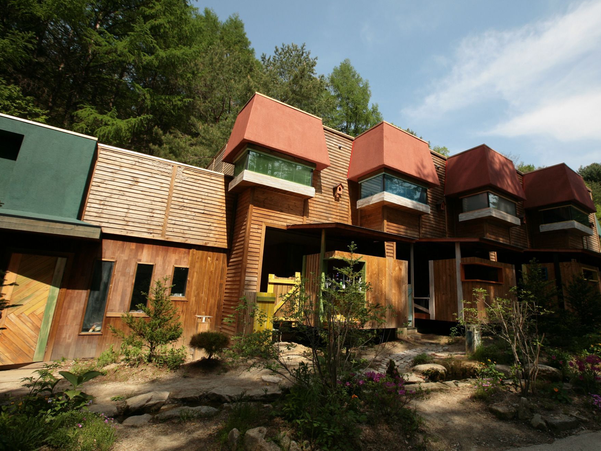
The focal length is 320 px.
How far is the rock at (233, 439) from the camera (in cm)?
351.6
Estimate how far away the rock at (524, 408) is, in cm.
480.9
